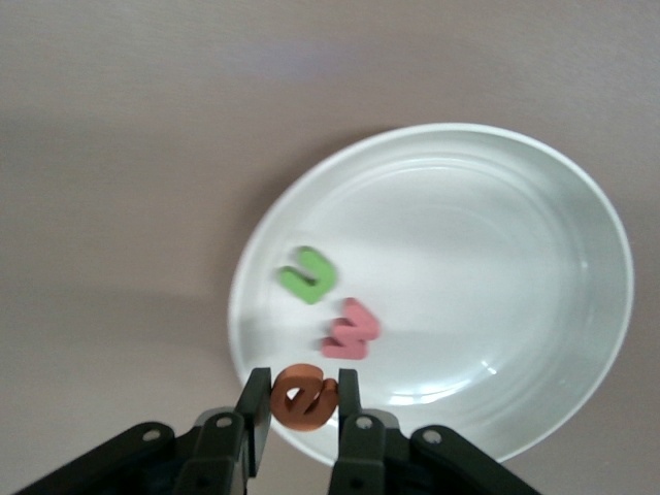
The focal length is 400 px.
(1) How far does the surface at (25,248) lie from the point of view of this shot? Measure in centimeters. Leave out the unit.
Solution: 20.3
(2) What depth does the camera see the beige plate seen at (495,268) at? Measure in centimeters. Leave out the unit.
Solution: 20.8
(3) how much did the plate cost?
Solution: can't tell from the photo
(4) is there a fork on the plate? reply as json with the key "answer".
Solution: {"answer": "no"}
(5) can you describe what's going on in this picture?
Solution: a black gripper is holding a brownish-orange letter e near the edge of a white plate. a green letter and a pink letter are already lying on the plate. it all sits on a plain, greyish-beige surface.
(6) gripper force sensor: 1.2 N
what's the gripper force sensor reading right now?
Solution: the gripper force sensor reads 1.2 N.
